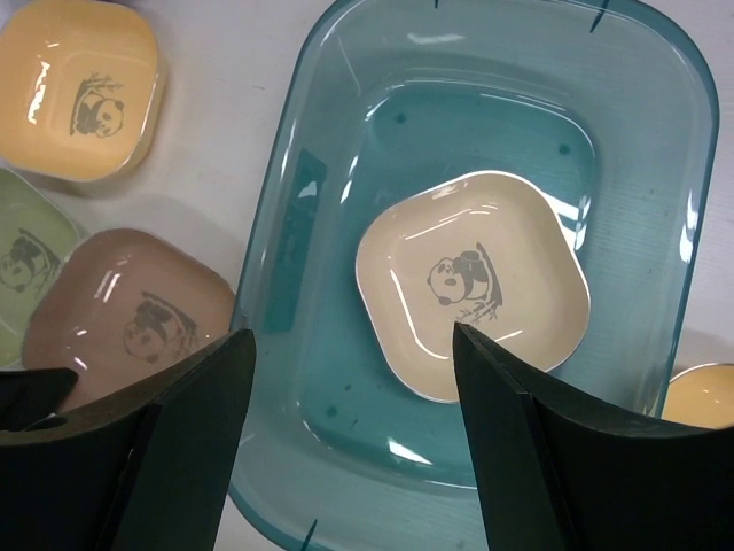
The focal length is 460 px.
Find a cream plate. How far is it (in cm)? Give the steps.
Pixel: (473, 251)
Endpoints: (373, 323), (569, 249)
Size in pixels = √((569 − 373)² + (323 − 249)²) = 210 px
Real size ≈ 14.0 cm
Distance = focal length × real size / size in pixels = 460 × 14.0 / 210 = 30.7 cm
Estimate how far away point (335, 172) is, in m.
0.351
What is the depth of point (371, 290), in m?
0.324
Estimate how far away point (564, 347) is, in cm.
29.1
